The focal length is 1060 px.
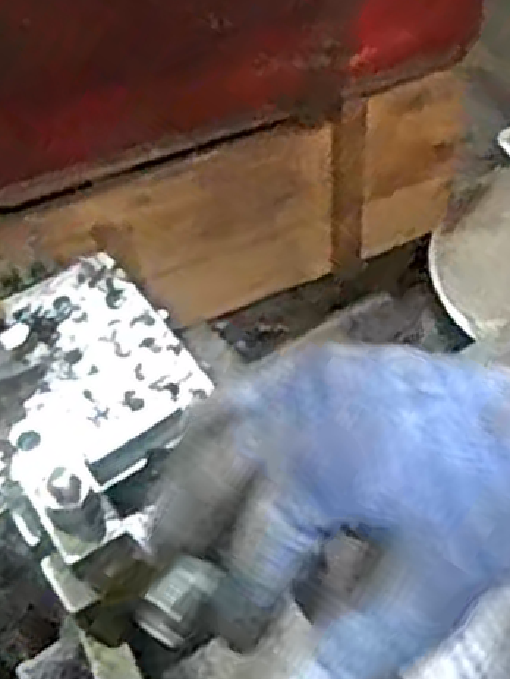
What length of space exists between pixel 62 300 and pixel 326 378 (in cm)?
28.6

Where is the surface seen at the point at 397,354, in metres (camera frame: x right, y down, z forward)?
(0.042, 0.004, 0.311)

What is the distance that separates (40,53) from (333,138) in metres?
0.20

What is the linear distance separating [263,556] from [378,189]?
0.52 meters

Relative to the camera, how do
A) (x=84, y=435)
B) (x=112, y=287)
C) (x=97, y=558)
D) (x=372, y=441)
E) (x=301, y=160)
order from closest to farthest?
(x=372, y=441), (x=97, y=558), (x=84, y=435), (x=112, y=287), (x=301, y=160)

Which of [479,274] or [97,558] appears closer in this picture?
[97,558]

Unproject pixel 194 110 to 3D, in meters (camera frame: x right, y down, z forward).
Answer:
(-0.038, -0.142, 0.657)

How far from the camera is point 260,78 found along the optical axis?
0.66m

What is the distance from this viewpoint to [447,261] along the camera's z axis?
0.61 m

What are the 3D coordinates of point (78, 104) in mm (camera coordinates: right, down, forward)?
(-106, -142, 636)

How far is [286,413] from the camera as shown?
0.28 m

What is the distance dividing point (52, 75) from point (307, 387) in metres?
0.40

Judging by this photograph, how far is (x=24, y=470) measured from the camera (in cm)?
48.7

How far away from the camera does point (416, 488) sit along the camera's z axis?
274mm

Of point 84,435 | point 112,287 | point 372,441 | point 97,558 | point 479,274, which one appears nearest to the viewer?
point 372,441

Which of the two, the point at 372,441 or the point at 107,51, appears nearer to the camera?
the point at 372,441

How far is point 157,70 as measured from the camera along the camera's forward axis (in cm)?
64.4

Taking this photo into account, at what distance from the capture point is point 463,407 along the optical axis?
28.8 centimetres

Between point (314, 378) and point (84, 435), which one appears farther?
point (84, 435)

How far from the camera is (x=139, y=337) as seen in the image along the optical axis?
0.53m

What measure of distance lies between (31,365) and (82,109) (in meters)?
0.19

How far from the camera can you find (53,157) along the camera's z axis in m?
0.64

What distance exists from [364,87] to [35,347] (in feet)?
0.97
